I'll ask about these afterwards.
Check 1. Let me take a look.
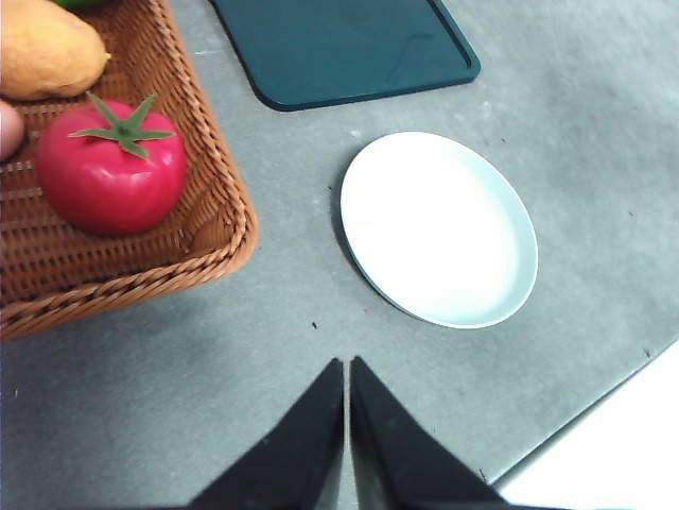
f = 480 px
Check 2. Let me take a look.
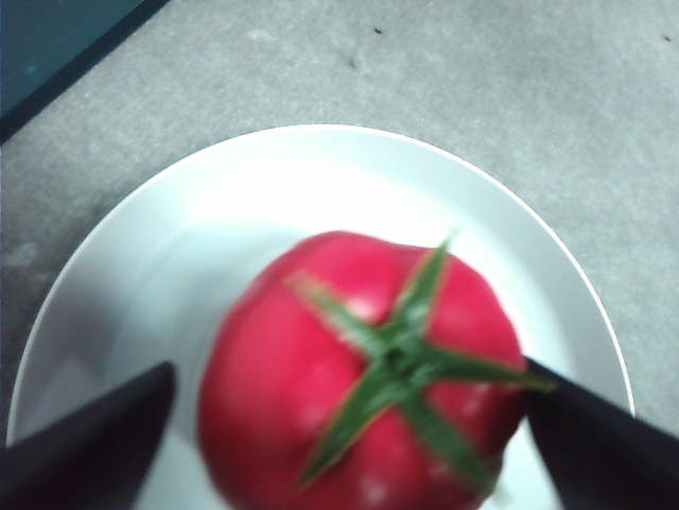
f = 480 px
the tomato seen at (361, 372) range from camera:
9 cm
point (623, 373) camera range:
17 cm
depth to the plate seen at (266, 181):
18 cm
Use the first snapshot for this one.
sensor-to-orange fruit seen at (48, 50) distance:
30 cm
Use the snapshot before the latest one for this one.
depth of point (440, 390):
36 cm
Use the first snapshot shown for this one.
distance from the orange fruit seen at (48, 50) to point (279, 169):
17 cm
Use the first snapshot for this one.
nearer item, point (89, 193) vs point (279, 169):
point (89, 193)
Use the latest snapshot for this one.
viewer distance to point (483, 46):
23 cm
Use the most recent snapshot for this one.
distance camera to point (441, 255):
10 cm
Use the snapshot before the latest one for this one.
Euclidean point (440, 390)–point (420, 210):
16 cm
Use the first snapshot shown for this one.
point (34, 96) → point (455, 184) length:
34 cm
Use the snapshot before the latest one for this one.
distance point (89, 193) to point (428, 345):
25 cm
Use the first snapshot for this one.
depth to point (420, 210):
43 cm
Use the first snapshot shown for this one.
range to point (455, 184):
46 cm
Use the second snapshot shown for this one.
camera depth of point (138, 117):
18 cm
